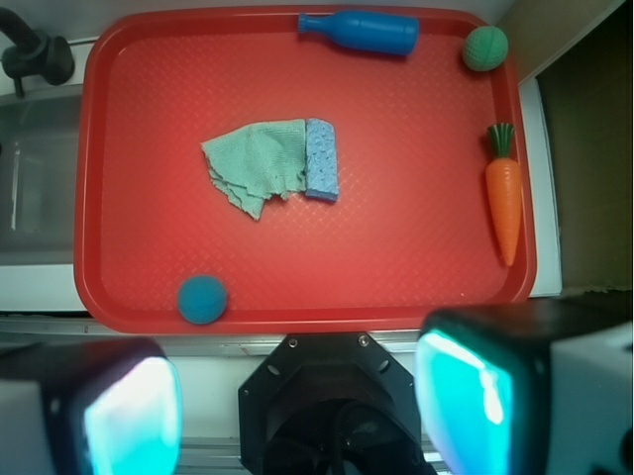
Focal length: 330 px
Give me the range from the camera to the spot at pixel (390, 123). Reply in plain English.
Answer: Measured from the camera, the spot at pixel (390, 123) is 31.4 cm away.
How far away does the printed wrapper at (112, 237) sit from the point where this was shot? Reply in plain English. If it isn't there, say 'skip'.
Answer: skip
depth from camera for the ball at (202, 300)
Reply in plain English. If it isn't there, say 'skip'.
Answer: Along the camera's viewing axis, the ball at (202, 300) is 27.4 cm out.
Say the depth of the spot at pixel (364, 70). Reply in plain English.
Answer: The distance from the camera to the spot at pixel (364, 70) comes out to 31.8 cm.
